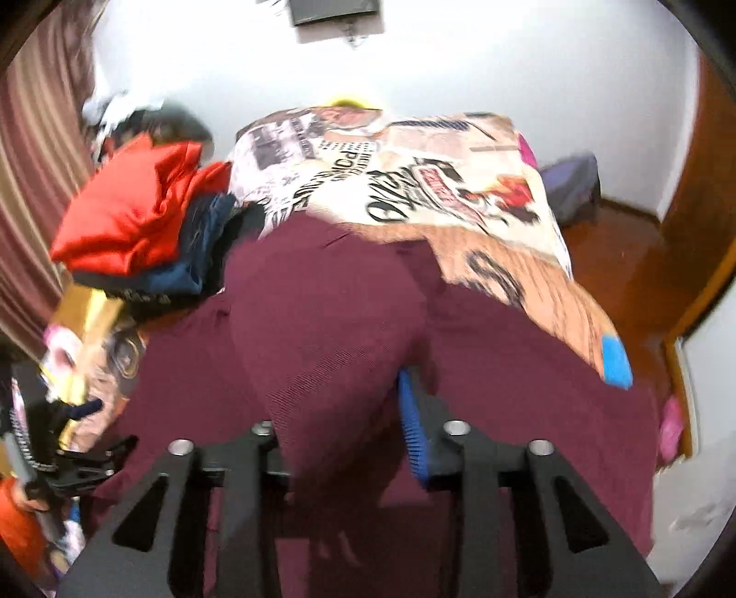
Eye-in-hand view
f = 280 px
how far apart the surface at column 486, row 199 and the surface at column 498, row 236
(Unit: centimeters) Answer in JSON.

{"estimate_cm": 16.4}

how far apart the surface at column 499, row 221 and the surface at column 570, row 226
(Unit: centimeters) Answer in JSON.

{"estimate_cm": 116.0}

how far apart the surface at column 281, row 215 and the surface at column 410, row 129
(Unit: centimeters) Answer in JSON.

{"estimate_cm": 38.8}

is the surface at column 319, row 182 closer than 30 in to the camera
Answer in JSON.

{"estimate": true}

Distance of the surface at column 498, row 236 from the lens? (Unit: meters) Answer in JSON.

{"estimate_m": 0.322}

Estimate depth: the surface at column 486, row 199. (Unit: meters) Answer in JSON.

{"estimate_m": 0.442}

